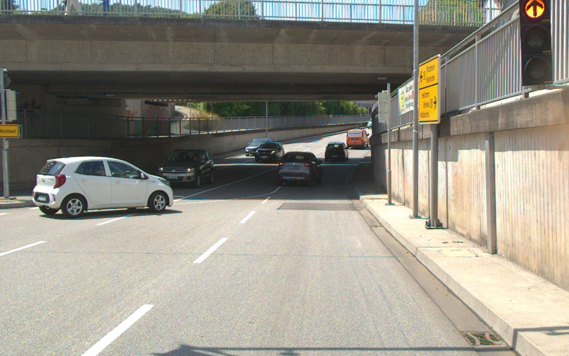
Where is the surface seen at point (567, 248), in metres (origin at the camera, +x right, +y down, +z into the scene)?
(3.14, 0.75, 6.87)

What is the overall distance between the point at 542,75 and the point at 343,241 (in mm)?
6694

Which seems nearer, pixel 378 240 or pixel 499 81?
pixel 499 81

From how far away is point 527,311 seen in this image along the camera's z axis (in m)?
6.00

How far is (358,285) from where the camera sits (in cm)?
803

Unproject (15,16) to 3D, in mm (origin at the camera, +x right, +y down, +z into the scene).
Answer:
(-11117, -6389, 26928)

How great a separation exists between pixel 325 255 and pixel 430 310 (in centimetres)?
387

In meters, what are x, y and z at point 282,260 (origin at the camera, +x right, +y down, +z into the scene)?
(-0.03, 1.24, 10.16)

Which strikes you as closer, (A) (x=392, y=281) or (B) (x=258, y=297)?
(B) (x=258, y=297)

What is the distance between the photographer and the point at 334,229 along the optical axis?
1436 centimetres

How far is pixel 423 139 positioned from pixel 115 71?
51.4 ft

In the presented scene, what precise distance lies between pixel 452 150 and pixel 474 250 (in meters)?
3.24

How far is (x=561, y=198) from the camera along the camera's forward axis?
7.00 m

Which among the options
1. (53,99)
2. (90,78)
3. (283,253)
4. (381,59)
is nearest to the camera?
(283,253)

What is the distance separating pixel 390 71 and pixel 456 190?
54.9 ft

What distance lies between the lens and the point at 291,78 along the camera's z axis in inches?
1257

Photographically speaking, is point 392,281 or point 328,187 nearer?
point 392,281

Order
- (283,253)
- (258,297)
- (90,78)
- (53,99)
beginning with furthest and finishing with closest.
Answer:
(53,99)
(90,78)
(283,253)
(258,297)

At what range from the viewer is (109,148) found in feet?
120

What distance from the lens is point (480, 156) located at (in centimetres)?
1038

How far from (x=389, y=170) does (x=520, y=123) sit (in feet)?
50.6

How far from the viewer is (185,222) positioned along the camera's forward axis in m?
15.8

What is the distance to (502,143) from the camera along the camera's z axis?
9.08 m
